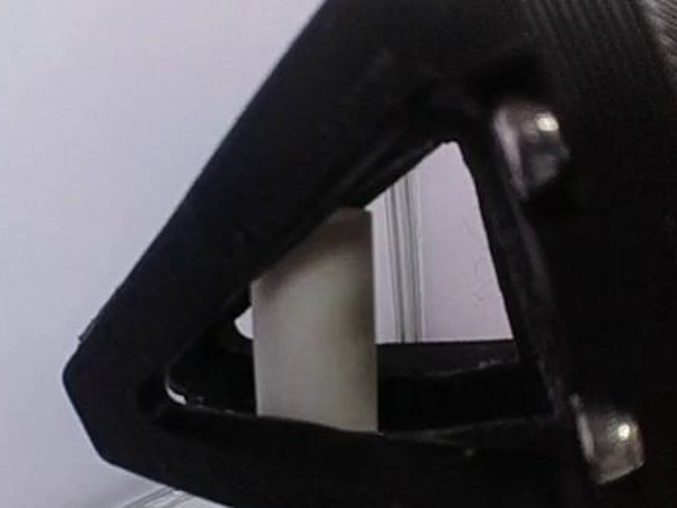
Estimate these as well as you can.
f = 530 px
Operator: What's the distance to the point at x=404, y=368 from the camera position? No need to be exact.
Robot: 0.07 metres
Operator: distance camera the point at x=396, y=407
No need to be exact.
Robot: 0.07 metres
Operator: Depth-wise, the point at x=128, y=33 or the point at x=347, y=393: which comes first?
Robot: the point at x=347, y=393
